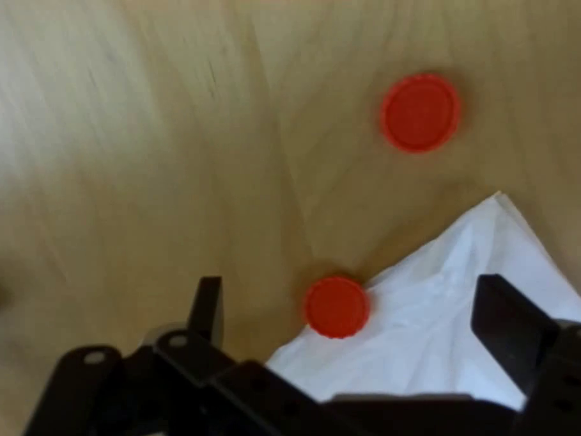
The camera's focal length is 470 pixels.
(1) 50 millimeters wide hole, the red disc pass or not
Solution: Yes
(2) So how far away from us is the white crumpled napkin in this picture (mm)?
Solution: Roughly 237 millimeters.
